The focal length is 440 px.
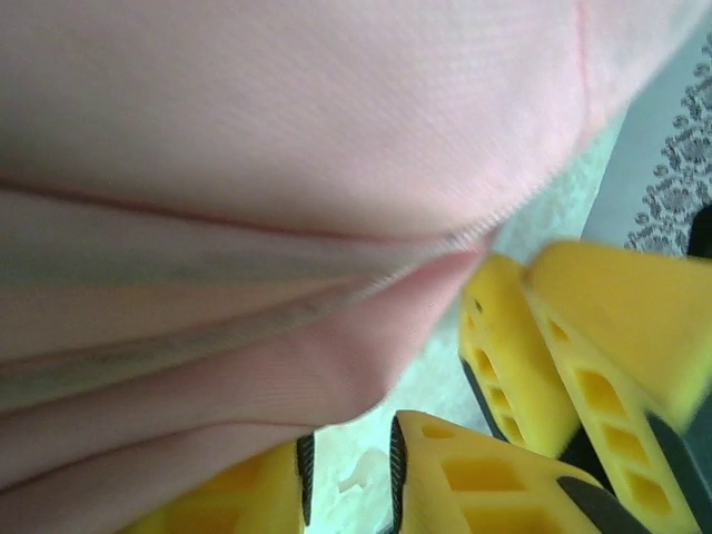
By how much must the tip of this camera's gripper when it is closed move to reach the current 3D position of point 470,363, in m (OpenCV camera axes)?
(0.039, -0.004, 0.050)

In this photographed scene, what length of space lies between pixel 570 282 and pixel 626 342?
16 millimetres

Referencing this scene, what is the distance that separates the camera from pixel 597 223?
22.32 inches

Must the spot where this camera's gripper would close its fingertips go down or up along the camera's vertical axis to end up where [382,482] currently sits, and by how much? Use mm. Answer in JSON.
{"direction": "down", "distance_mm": 101}

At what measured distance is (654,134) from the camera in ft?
1.739

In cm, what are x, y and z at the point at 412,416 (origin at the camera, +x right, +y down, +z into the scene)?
(1.2, 2.8, 8.5)

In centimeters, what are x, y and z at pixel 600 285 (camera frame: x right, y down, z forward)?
(5.1, 0.3, 8.8)

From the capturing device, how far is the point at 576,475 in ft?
0.212

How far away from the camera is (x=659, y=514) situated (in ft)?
0.294

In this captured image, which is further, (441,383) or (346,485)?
(441,383)

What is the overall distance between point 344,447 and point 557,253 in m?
0.164

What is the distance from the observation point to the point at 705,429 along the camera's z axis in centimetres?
7.3

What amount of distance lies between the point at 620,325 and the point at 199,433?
7.9 cm

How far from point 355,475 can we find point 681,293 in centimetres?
20.5

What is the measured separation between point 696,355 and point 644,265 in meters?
0.019

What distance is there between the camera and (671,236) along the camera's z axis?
0.520 metres

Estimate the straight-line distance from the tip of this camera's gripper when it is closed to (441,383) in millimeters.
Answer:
219

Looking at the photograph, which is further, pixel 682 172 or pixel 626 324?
pixel 682 172

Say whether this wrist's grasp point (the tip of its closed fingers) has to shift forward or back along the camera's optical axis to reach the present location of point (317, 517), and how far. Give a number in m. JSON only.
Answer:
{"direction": "forward", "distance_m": 0.131}

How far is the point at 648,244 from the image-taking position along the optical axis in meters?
0.535

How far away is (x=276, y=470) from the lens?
0.219ft

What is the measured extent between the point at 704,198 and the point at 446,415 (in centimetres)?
42.6

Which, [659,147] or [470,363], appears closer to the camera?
[470,363]

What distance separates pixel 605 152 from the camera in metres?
0.460

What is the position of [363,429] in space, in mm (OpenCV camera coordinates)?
(8, 84, 232)

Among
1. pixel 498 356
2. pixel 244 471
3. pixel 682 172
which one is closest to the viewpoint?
pixel 244 471

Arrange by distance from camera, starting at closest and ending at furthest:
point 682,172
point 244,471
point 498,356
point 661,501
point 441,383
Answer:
point 244,471 → point 661,501 → point 498,356 → point 441,383 → point 682,172
